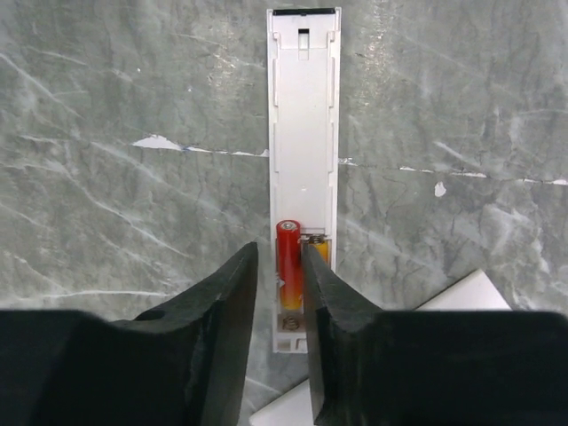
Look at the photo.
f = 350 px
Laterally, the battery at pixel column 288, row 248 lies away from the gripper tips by 0.2 inches to the right.
